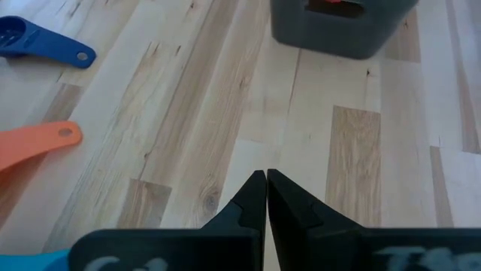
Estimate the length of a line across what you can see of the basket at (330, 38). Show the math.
Physical size ≈ 12.1 cm
Opposite edges: (271, 29), (394, 29)
Size in the image = 394 - 271 = 123 px
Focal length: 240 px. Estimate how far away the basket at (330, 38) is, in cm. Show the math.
Distance from the camera = focal length × physical size / size in the image = 240 × 12.1 / 123 = 23.6 cm
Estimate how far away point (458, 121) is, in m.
0.232
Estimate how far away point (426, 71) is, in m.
0.259
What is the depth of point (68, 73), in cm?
27.4
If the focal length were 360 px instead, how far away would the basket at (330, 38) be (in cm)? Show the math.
Distance from the camera = focal length × physical size / size in the image = 360 × 12.1 / 123 = 35.4 cm
